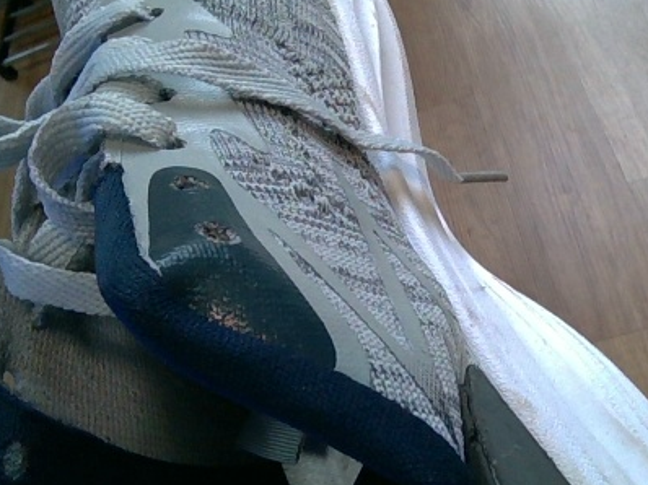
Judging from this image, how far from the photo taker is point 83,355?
11.0 centimetres

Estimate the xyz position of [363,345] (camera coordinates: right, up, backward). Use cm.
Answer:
(0.5, -1.2, -7.8)

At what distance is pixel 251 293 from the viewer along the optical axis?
7.7 cm

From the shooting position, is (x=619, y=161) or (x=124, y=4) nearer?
(x=124, y=4)

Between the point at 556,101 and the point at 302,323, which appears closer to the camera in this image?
the point at 302,323

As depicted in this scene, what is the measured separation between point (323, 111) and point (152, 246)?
56 mm

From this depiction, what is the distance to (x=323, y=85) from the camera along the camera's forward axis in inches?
5.54

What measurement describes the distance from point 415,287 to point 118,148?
0.160ft

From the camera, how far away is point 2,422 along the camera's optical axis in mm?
108

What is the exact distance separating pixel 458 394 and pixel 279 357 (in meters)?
0.03

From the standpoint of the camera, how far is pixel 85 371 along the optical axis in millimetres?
110

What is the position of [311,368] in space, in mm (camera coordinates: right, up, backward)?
(-1, -14, -72)

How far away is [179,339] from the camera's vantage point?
7.3 centimetres

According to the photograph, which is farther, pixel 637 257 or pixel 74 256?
pixel 637 257

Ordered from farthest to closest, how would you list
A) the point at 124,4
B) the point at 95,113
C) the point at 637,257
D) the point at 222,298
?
the point at 637,257 > the point at 124,4 > the point at 95,113 > the point at 222,298

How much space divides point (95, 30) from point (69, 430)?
0.245 ft

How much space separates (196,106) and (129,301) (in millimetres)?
46

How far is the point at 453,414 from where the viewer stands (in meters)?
0.08

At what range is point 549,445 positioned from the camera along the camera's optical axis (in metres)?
0.12

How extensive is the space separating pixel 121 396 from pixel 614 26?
0.72 m

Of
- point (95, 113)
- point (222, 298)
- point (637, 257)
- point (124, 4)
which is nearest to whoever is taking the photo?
point (222, 298)

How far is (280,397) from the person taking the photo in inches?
2.81

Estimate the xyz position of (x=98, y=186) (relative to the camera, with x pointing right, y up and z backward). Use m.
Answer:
(-0.033, 0.008, -0.099)
